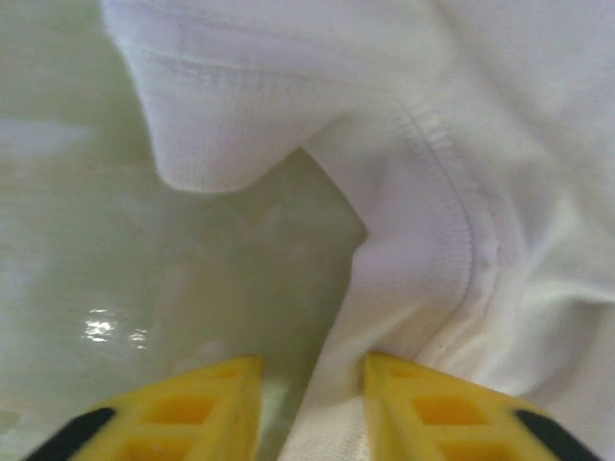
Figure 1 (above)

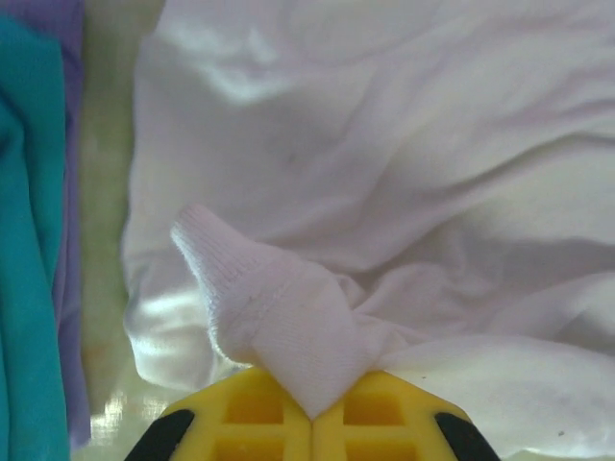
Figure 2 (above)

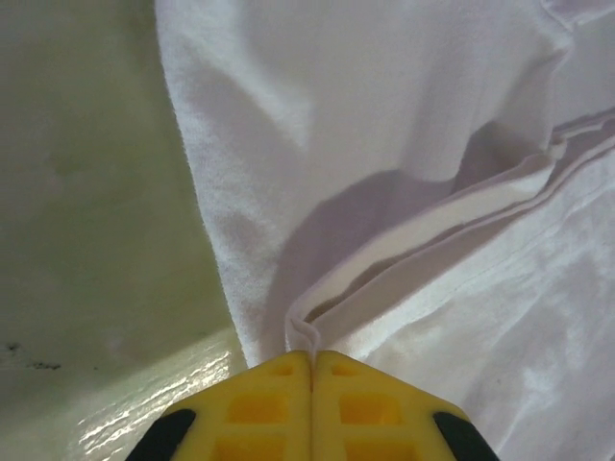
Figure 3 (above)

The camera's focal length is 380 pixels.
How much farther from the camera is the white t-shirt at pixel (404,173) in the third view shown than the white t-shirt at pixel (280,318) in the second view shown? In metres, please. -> 0.041 m.
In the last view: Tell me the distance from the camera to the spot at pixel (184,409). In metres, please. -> 0.064 m.
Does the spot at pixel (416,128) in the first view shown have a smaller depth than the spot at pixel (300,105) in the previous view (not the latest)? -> Yes.
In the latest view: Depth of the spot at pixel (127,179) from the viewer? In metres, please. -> 0.089 m.
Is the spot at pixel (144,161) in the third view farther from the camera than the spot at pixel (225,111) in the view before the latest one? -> No.
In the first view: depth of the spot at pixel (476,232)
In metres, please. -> 0.083 m.
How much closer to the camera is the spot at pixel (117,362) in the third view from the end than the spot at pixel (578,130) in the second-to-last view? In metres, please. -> 0.152 m.
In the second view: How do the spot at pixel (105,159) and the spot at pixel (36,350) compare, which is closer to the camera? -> The spot at pixel (36,350).
